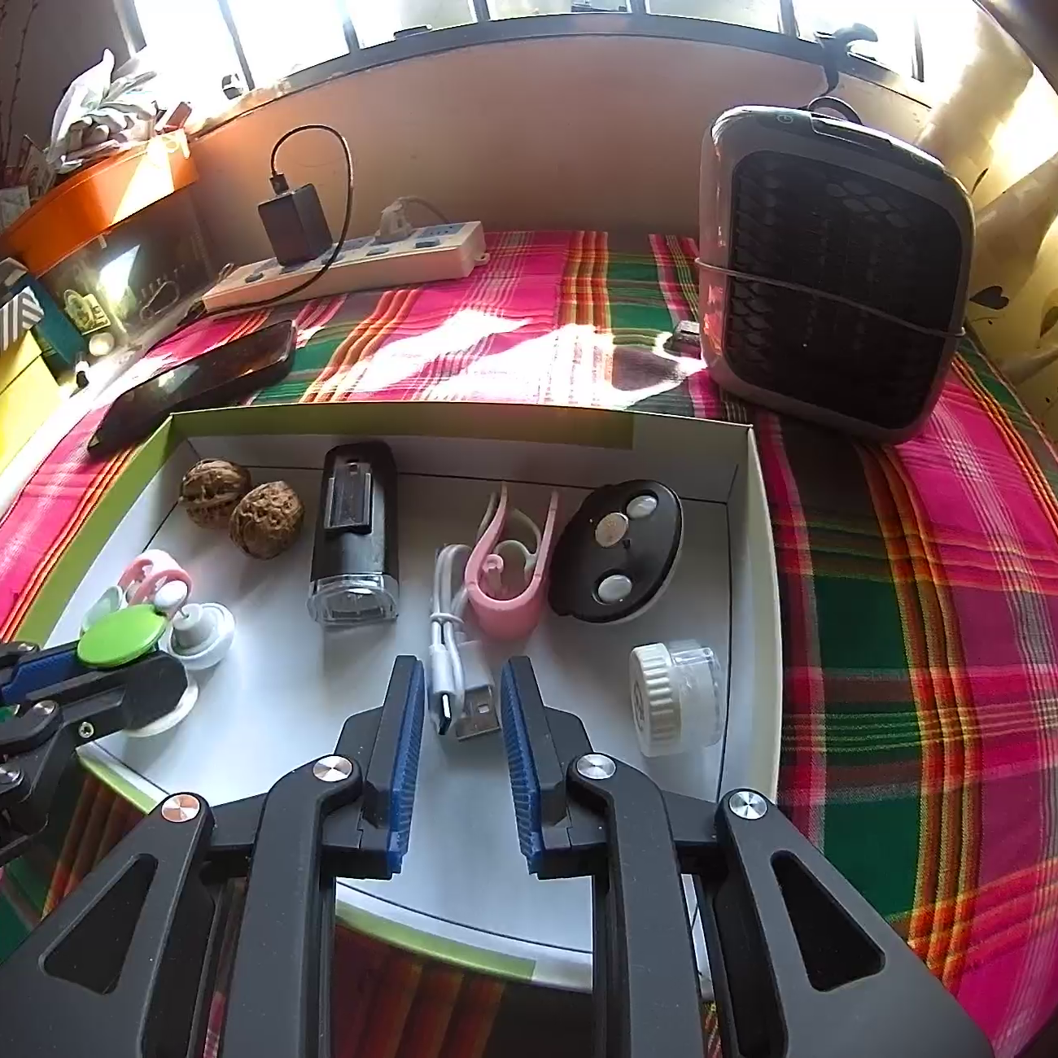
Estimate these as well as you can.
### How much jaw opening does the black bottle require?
Just about 2.5 cm.

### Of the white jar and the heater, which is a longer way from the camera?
Farther: the heater

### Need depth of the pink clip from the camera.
Roughly 14.4 cm.

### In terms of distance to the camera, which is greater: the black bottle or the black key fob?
It's the black bottle.

